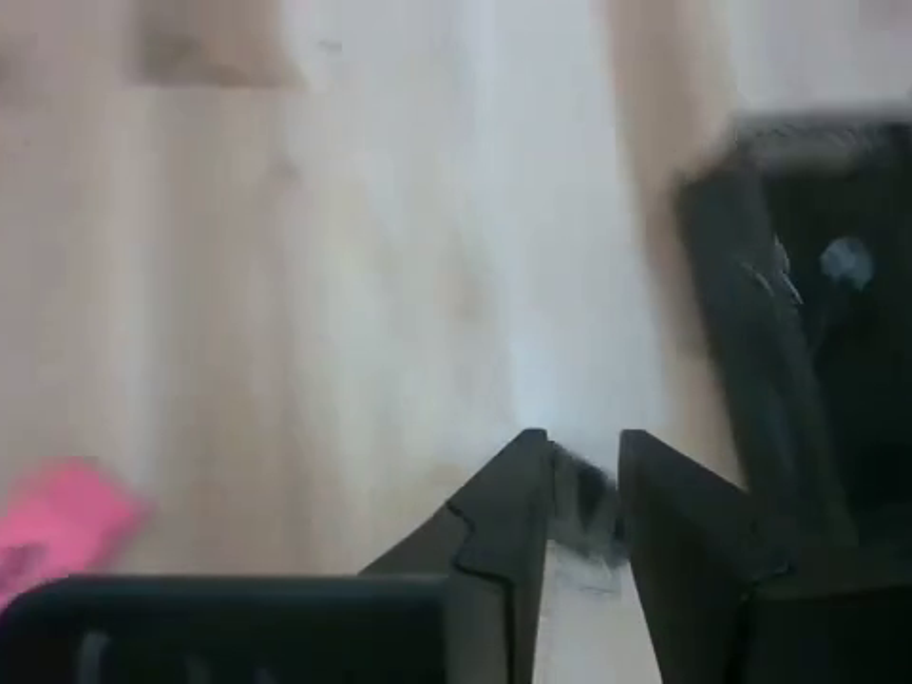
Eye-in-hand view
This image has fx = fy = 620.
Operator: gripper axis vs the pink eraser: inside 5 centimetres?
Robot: no
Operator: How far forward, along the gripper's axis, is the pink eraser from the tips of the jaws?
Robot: about 1.1 centimetres
